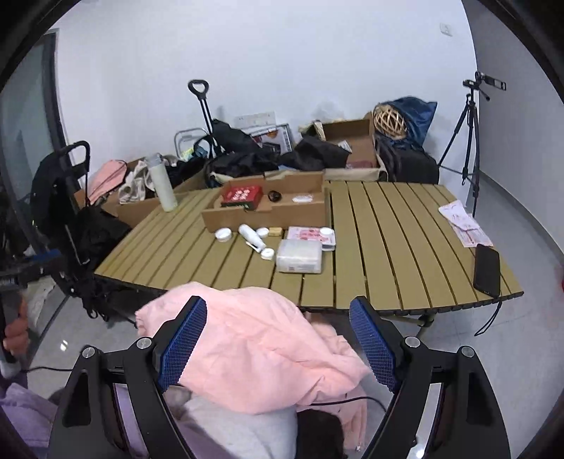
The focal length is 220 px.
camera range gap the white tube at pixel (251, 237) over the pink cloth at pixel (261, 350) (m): 0.270
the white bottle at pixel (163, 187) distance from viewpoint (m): 0.685
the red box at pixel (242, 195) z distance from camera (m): 0.644
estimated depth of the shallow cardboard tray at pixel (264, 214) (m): 0.506
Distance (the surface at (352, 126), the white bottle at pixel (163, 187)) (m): 0.758
